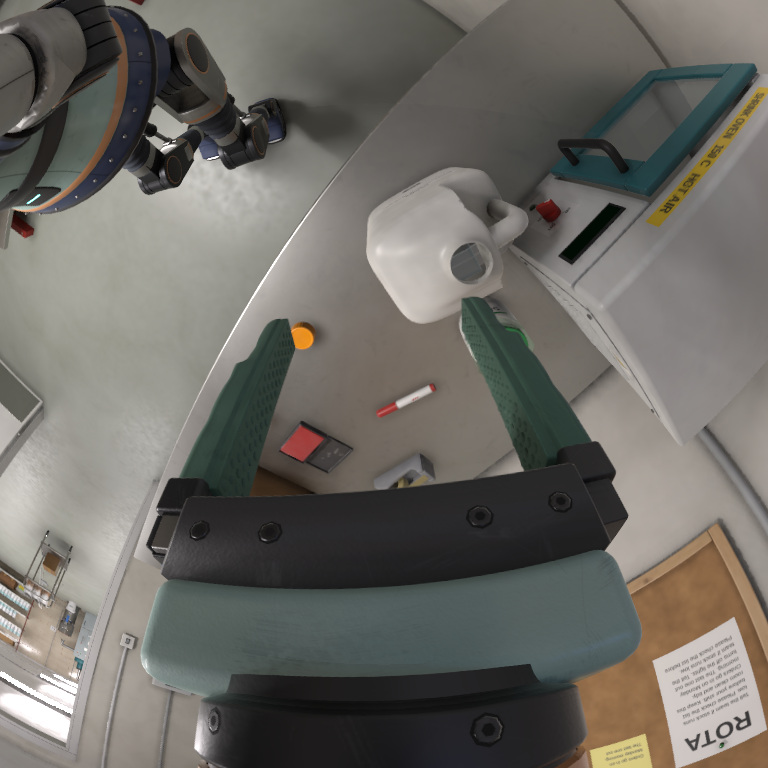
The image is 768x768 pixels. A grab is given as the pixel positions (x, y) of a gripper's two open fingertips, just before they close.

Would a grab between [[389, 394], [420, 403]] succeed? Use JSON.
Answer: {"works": true}

